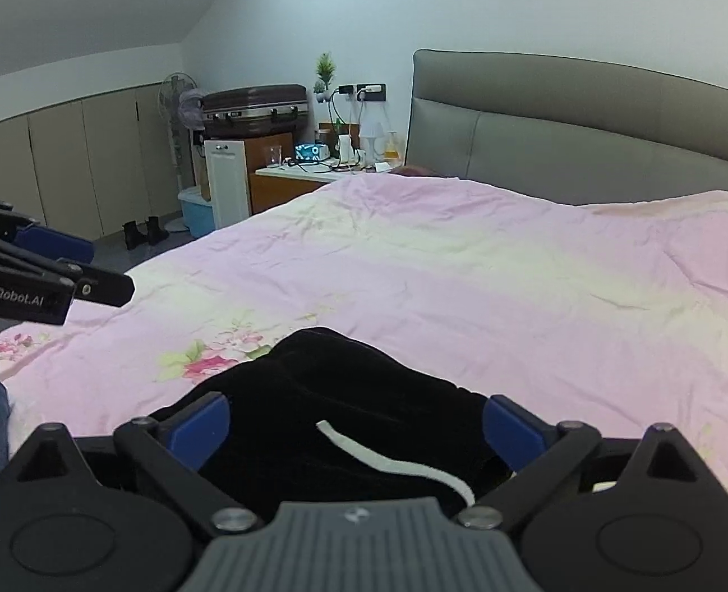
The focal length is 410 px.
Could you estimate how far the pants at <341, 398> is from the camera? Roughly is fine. approx. 38cm
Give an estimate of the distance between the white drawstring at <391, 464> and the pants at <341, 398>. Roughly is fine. approx. 10cm
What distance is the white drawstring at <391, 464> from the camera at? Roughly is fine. approx. 30cm
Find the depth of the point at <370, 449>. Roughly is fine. approx. 32cm
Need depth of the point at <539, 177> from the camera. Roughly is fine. approx. 120cm
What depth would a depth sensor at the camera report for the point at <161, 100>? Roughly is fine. approx. 234cm
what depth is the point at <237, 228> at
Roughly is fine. approx. 92cm
